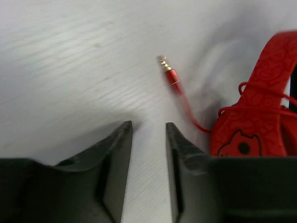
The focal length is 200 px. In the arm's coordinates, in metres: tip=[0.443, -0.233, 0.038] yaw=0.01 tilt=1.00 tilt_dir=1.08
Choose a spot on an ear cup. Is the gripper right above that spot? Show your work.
Ear cup: pixel (247, 139)
Spot straight below the gripper: (137, 124)
Error right in the image: about 0.067 m
Error up in the image: about -0.012 m
Image right, in the arm's axes = (cos(yaw), sin(yaw)) = (cos(0.01), sin(0.01)) = (1.000, 0.010)
Image up, in the arm's axes = (-sin(yaw), cos(yaw)) = (-0.010, 1.000)
Move = error right * image right + error up * image up = 0.067 * (1.000, 0.010) + (-0.012) * (-0.010, 1.000) = (0.067, -0.011) m
Target = tip + move = (0.443, -0.233) + (0.067, -0.011) = (0.510, -0.244) m
Length of the move = sqrt(0.067^2 + (-0.011)^2) = 0.068 m
Lined up (within 0.02 m)? 0.068 >= 0.02, so no
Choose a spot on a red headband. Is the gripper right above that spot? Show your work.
Red headband: pixel (282, 61)
Spot straight below the gripper: (137, 124)
Error right in the image: about 0.089 m
Error up in the image: about 0.049 m
Image right, in the arm's axes = (cos(yaw), sin(yaw)) = (cos(0.01), sin(0.01)) = (1.000, 0.010)
Image up, in the arm's axes = (-sin(yaw), cos(yaw)) = (-0.010, 1.000)
Move = error right * image right + error up * image up = 0.089 * (1.000, 0.010) + 0.049 * (-0.010, 1.000) = (0.089, 0.050) m
Target = tip + move = (0.443, -0.233) + (0.089, 0.050) = (0.532, -0.183) m
Length of the move = sqrt(0.089^2 + 0.050^2) = 0.102 m
Lined up (within 0.02 m)? 0.102 >= 0.02, so no
